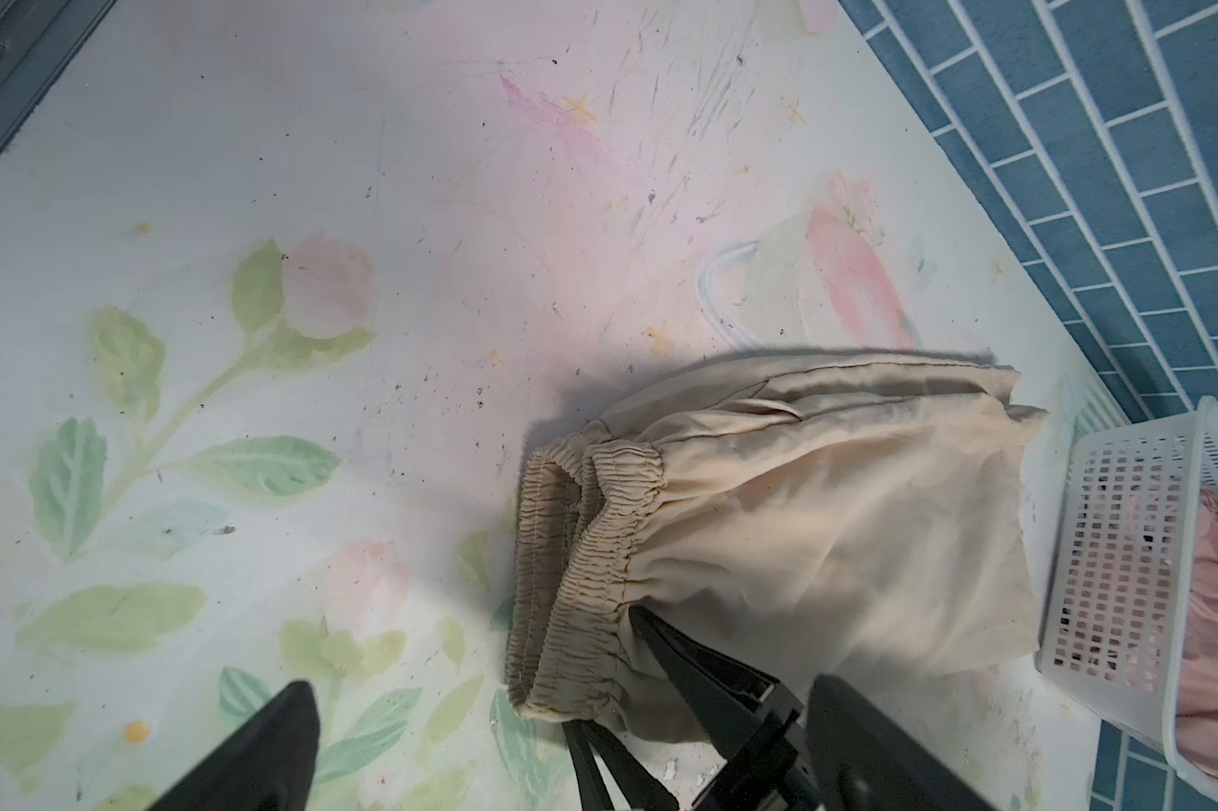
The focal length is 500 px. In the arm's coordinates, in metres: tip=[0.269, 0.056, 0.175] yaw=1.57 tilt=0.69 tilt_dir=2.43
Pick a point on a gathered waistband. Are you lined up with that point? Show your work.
Gathered waistband: at (584, 543)
Spot straight below the gripper: (388, 537)
Offset right in the image ~ 0.090 m
Offset up in the image ~ -0.006 m
Image right, in the arm's axes = (cos(yaw), sin(yaw)) = (cos(1.57), sin(1.57)) = (0.001, 1.000)
Image up, in the arm's axes = (-sin(yaw), cos(yaw)) = (-1.000, 0.001)
Move = offset right * image right + offset up * image up = 0.090 * (0.001, 1.000) + (-0.006) * (-1.000, 0.001) = (0.006, 0.090) m
Goal = tip + move = (0.269, 0.056) + (0.006, 0.090) = (0.275, 0.146) m
Distance to move = sqrt(0.006**2 + 0.090**2) = 0.090 m
Lined up (within 0.02 m)? 0.090 >= 0.02, so no
